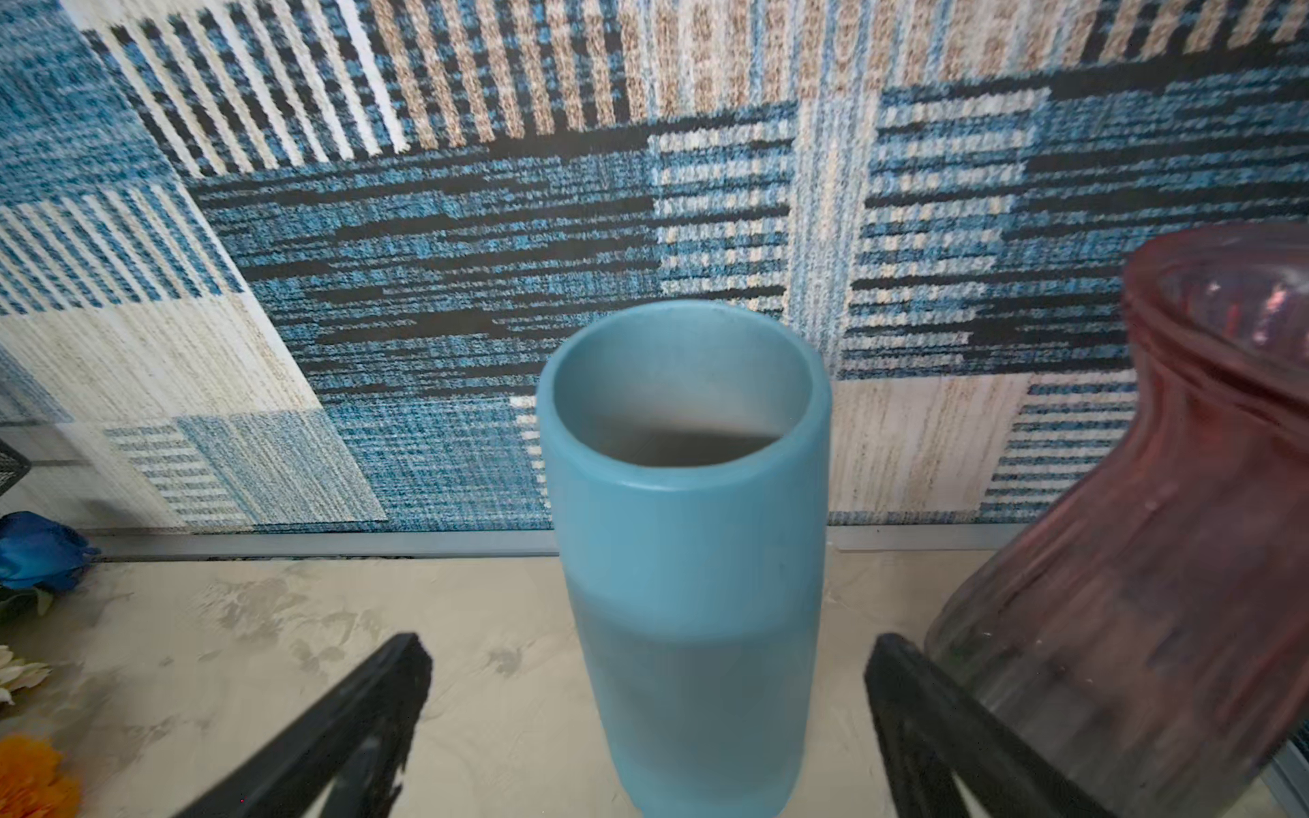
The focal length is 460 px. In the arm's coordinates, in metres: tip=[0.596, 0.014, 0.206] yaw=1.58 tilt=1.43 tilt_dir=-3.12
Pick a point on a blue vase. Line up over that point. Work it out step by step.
Blue vase: pixel (680, 567)
Going straight down, the gripper lands: below the image
Gap right in the image ≈ 0.009 m
Gap up in the image ≈ 0.014 m
Image right, in the arm's axes = (cos(yaw), sin(yaw)) = (cos(1.58), sin(1.58)) = (-0.009, 1.000)
Image up, in the arm's axes = (-sin(yaw), cos(yaw)) = (-1.000, -0.009)
Move = gap right × image right + gap up × image up = 0.009 × (-0.009, 1.000) + 0.014 × (-1.000, -0.009) = (-0.014, 0.009) m
Goal = tip + move = (0.596, 0.014) + (-0.014, 0.009) = (0.582, 0.023) m
Length of the move = √((-0.014)² + 0.009²) = 0.017 m
Lined up already (within 0.02 m)? 0.017 < 0.02, so yes
